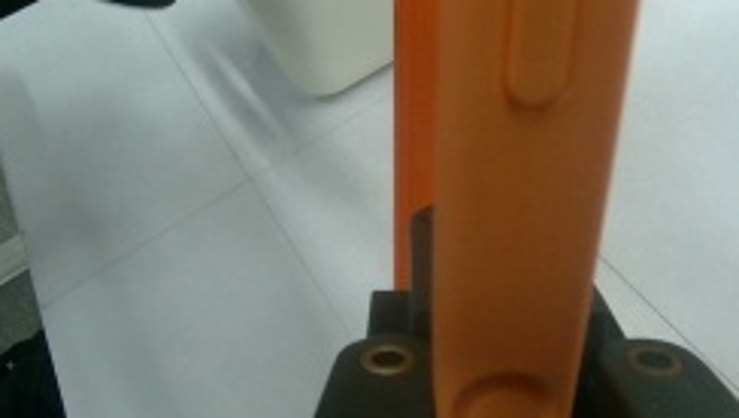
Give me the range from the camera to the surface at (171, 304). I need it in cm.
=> Roughly 28cm
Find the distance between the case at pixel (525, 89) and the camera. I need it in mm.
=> Roughly 50mm
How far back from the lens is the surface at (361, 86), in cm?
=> Roughly 32cm
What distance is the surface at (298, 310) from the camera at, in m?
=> Roughly 0.26m
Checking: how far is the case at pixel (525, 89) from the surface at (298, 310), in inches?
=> Roughly 9in
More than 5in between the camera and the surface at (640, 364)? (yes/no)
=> No
